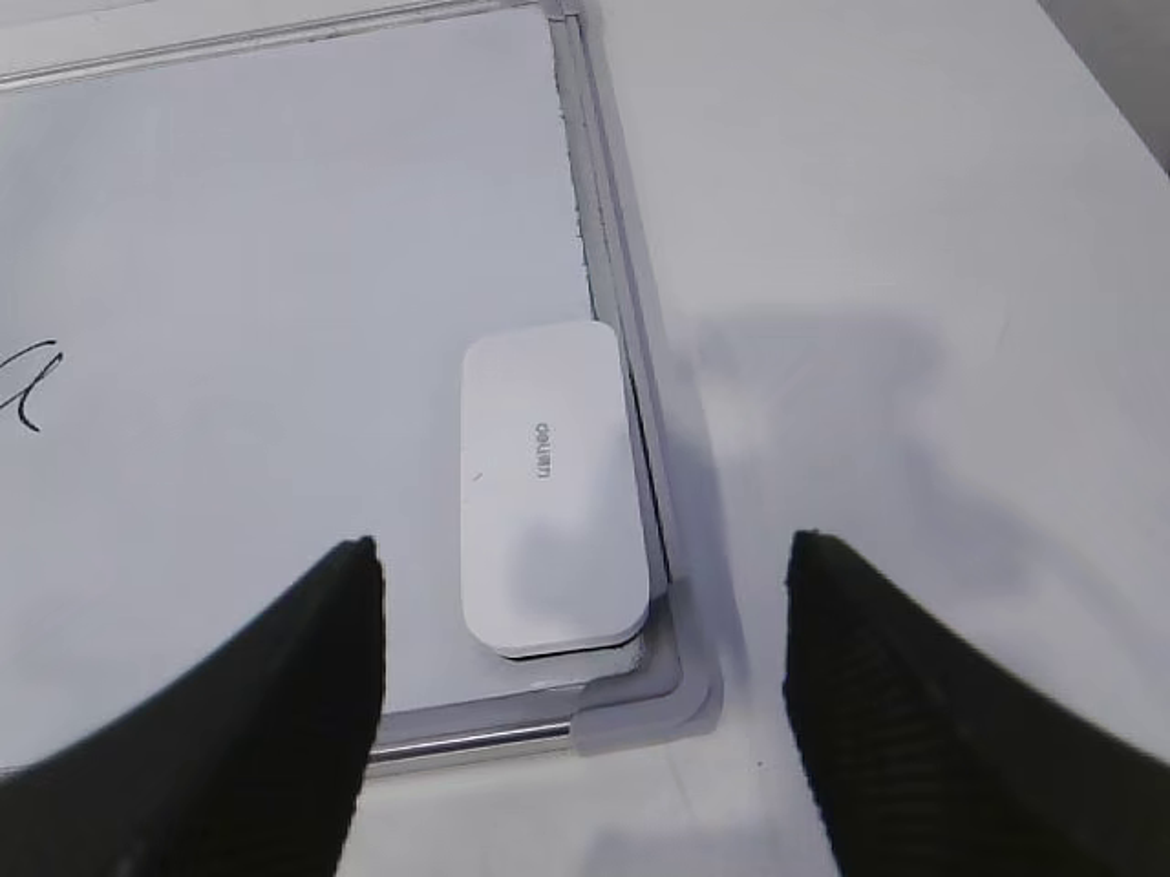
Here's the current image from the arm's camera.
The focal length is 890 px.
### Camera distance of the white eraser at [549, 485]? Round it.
Around 0.29 m.

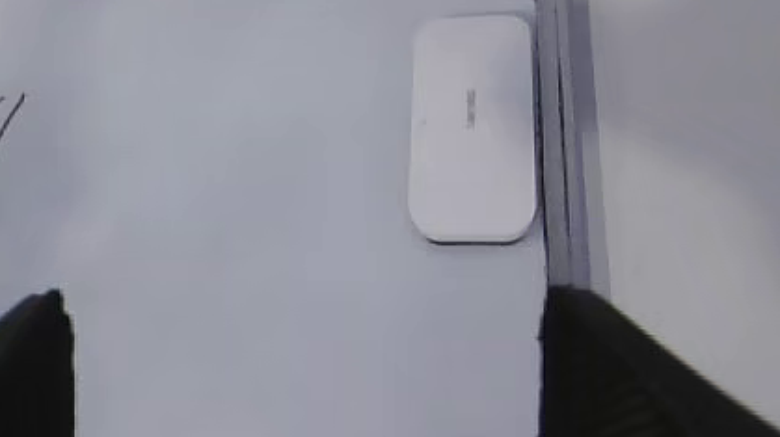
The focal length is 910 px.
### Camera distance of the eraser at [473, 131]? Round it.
Around 0.46 m.

